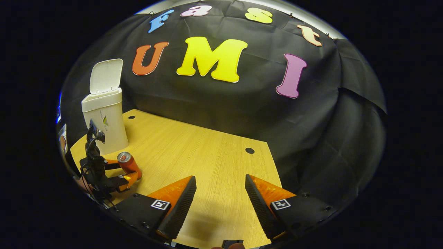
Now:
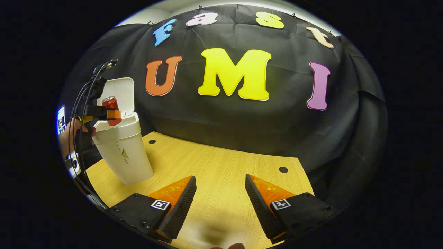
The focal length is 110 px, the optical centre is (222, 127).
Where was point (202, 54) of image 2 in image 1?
[186, 40]
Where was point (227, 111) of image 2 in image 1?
[200, 91]
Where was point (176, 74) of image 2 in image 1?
[160, 57]
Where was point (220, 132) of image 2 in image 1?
[192, 110]
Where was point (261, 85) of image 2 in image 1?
[233, 68]
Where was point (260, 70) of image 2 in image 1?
[234, 56]
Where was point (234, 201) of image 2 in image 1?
[195, 172]
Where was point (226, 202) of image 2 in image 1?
[188, 172]
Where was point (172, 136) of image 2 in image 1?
[150, 113]
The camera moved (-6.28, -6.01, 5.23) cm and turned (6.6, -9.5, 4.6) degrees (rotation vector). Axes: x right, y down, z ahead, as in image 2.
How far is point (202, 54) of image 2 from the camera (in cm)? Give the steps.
In image 1: (186, 40)
Lens distortion: too large to triangulate
Estimated depth: about 43.4 cm
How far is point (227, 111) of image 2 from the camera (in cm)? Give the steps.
In image 1: (200, 91)
Lens distortion: too large to triangulate
Estimated depth: about 51.7 cm
